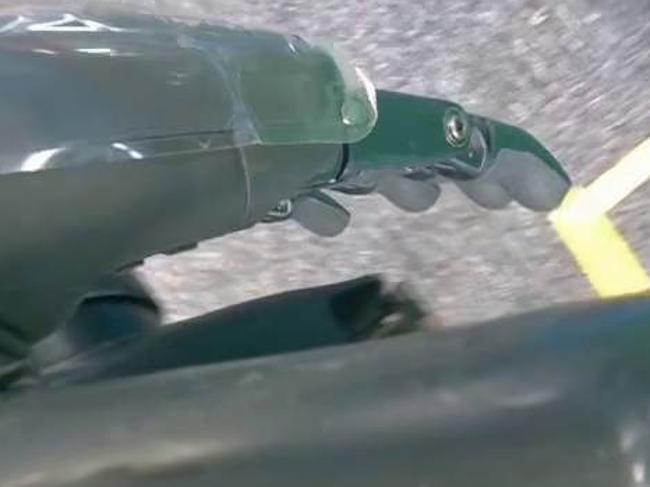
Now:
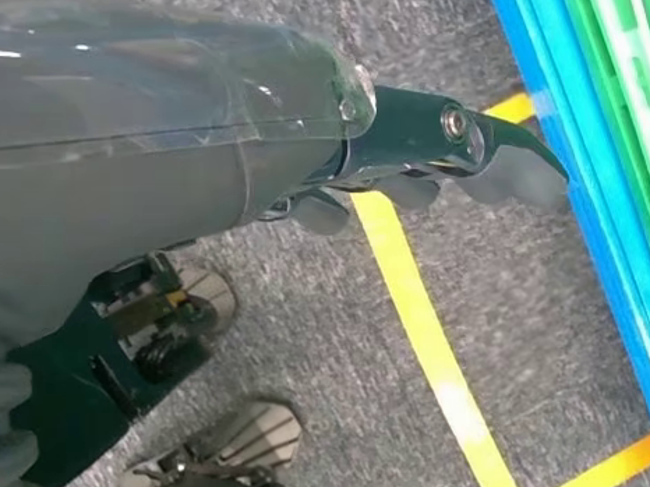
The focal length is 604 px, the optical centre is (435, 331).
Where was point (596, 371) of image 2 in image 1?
out of view
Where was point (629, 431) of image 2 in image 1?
out of view
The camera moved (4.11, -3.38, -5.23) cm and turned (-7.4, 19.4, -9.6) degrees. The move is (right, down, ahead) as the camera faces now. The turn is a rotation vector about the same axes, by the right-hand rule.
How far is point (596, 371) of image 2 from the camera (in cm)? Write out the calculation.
Same point in image 1: out of view, so can't triangulate
Depth ~ 77.4 cm
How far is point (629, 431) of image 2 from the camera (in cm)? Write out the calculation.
Same point in image 1: out of view, so can't triangulate
Depth ~ 80.3 cm
